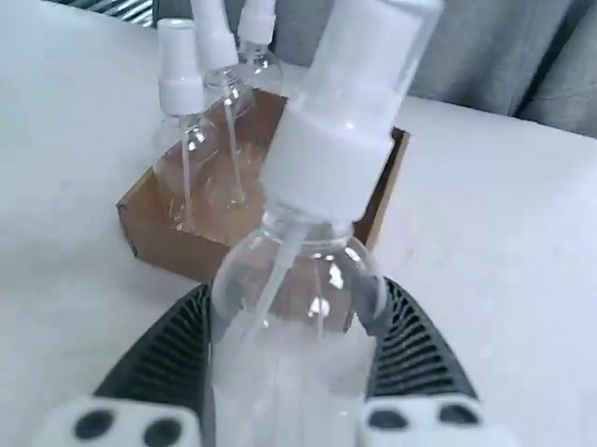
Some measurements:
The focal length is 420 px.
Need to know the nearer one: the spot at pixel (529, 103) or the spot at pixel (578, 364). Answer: The nearer one is the spot at pixel (578, 364).
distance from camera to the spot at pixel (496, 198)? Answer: The depth is 35.9 centimetres.
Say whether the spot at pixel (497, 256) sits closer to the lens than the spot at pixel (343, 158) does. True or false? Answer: false
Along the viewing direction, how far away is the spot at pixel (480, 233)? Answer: 33.1 centimetres from the camera.
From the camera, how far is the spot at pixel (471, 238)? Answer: I'd estimate 32.7 centimetres.
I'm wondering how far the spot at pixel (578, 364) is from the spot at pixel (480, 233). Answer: The distance is about 11.1 centimetres.
